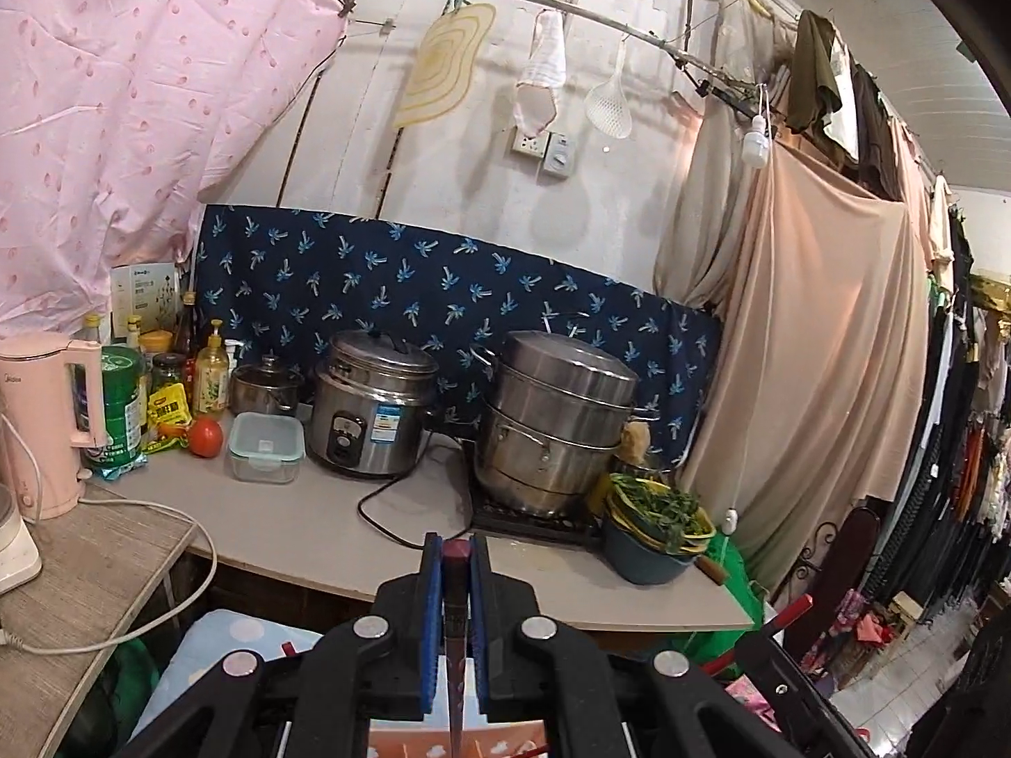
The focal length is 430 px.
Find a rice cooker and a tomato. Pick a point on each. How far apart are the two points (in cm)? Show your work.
Rice cooker: at (371, 413), depth ≈ 78.8 cm
Tomato: at (206, 437), depth ≈ 72.8 cm
Offset across the image ≈ 33.0 cm
Depth offset = 78.8 - 72.8 = 6.0 cm
Straight-line distance = √(offset across the image² + depth offset²) = √(33.0² + 6.0²) = 33.5 cm
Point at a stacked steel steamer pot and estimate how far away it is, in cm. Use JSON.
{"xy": [552, 426], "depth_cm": 73.4}
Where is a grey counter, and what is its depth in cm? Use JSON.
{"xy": [315, 517], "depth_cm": 69.4}
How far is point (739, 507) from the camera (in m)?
1.110
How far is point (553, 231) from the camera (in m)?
1.060
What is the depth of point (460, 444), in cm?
116.2
